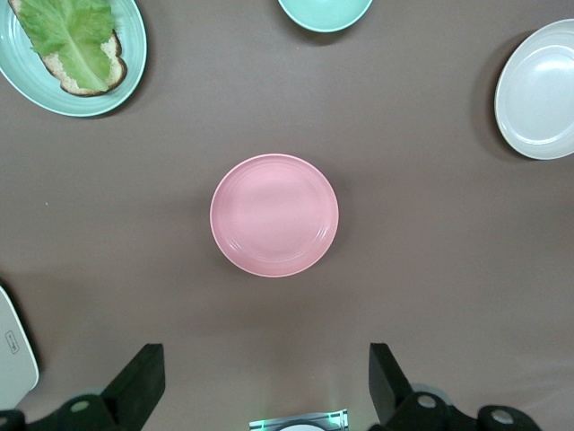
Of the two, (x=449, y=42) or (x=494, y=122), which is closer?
(x=449, y=42)

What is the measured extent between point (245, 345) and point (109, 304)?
0.792 ft

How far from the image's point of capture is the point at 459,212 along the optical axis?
579 mm

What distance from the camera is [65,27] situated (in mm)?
436

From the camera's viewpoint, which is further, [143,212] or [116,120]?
[143,212]

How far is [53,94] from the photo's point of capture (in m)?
0.476

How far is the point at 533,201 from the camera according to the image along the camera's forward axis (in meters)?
0.583

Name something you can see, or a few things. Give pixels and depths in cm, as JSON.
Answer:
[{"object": "pink plate", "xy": [275, 215], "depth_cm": 55.8}]

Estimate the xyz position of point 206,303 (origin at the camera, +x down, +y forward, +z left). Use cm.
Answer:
(14.5, 59.5, 14.2)

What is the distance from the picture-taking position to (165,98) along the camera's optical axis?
49.8 centimetres

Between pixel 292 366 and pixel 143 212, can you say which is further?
pixel 292 366

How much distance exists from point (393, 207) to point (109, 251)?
1.525ft

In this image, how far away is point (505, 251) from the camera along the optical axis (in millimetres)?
606

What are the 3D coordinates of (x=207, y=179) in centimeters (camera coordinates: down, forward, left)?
(-6.2, 53.5, 12.7)

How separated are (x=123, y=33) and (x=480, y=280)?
68.8cm

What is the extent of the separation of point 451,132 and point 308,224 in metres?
0.268

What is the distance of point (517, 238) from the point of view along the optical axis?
1.971ft

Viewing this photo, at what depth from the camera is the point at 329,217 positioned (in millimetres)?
549
